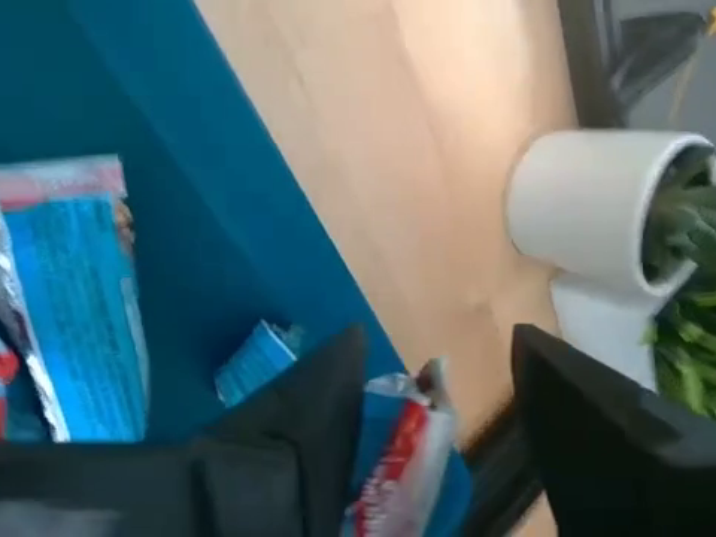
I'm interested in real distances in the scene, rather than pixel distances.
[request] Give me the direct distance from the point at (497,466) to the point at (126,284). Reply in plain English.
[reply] Best guess: 25.2 cm.
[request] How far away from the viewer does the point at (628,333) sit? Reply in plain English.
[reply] Depth: 25.1 cm.
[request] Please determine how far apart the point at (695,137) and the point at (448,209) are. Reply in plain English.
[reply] Around 11.8 cm, point to point.
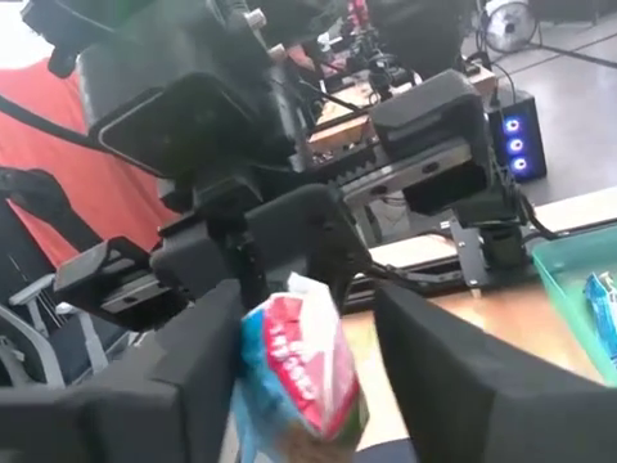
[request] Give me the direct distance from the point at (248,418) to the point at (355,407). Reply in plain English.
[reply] Best guess: 2.4 cm.
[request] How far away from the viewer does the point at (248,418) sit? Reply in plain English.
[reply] Depth: 9.3 cm.
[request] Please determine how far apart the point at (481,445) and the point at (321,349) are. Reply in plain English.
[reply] Around 3.3 cm, point to point.
